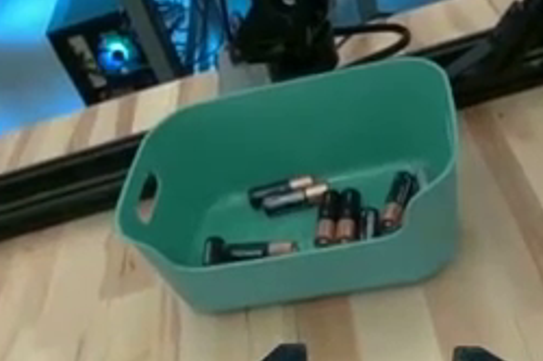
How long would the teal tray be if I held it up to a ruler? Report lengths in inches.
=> It comes to about 8 inches.
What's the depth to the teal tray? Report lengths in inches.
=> I'd say 19 inches.
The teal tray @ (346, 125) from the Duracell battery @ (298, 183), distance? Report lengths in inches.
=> approx 2 inches
